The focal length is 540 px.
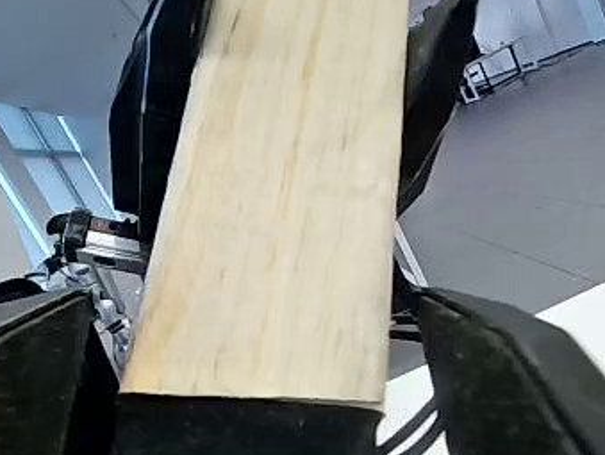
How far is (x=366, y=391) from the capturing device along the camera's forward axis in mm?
85

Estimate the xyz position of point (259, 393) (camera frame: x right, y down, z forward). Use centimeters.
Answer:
(-0.7, 2.6, 8.3)

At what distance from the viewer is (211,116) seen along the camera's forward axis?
0.348ft

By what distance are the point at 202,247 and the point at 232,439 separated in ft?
0.111

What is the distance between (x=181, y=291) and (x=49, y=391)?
0.027 meters

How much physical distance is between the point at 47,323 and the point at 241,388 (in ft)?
0.103

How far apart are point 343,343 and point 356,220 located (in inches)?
0.90

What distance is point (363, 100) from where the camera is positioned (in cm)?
11.1

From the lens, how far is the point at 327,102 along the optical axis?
0.109 meters

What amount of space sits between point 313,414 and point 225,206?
0.040 meters

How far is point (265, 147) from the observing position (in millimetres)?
103

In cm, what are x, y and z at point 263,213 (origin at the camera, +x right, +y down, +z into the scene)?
(-0.7, -0.2, 9.7)

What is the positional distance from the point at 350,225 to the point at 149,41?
2.63 inches

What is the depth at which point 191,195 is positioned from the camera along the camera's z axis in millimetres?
98

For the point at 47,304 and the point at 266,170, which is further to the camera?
the point at 266,170

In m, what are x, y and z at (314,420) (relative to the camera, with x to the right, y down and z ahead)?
(0.002, 0.033, 0.091)

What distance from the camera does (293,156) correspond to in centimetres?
10.3

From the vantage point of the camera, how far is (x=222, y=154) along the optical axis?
102 mm

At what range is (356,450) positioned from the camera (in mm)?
92

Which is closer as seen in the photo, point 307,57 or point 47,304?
point 47,304
